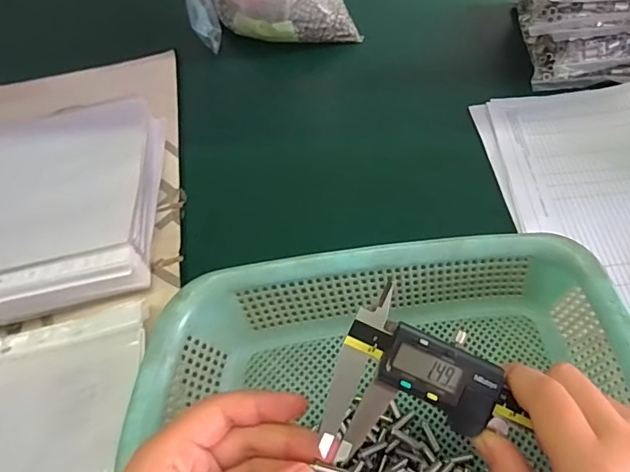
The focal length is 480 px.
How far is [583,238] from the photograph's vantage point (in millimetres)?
406

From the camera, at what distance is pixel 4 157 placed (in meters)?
0.526

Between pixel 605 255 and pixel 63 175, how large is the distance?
0.499 meters

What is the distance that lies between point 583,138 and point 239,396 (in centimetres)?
43.4

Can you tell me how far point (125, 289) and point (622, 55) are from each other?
1.826ft

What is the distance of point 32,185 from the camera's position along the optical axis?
0.494 metres

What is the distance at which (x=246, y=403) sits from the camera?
0.261m

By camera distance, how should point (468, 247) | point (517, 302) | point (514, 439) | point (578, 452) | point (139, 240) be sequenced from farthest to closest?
point (139, 240) > point (517, 302) > point (468, 247) > point (514, 439) > point (578, 452)

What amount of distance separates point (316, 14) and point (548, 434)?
1.887ft

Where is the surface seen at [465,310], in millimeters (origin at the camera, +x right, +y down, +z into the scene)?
(120, 58, 366)

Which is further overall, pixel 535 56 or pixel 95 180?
pixel 535 56

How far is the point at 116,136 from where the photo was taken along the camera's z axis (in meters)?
0.518

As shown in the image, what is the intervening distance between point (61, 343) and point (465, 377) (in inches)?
12.56

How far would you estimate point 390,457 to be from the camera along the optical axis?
1.102 ft

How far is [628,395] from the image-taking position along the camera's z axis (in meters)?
0.265

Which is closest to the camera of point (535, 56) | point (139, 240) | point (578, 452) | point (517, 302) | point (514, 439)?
point (578, 452)

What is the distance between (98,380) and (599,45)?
1.890 ft

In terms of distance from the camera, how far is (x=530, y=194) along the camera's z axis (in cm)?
44.2

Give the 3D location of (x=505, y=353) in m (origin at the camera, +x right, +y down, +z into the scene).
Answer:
(0.143, 0.088, 0.345)

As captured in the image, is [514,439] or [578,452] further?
[514,439]

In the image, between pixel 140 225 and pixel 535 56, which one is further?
pixel 535 56

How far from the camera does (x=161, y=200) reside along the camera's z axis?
1.690ft

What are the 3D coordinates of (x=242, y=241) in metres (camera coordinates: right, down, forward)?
(-0.068, 0.004, 0.525)
